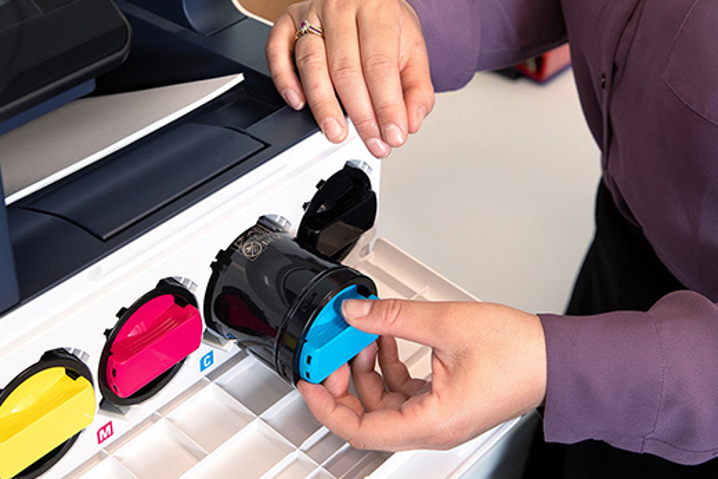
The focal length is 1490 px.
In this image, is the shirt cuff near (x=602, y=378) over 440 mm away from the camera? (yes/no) yes
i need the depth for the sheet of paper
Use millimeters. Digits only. 1020
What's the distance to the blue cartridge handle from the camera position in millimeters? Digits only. 1009
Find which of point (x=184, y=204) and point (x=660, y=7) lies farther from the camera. point (x=660, y=7)
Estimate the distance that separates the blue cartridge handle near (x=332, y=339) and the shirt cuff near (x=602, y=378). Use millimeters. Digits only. 185
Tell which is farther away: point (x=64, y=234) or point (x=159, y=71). point (x=159, y=71)
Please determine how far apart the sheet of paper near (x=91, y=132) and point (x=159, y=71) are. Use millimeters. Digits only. 97
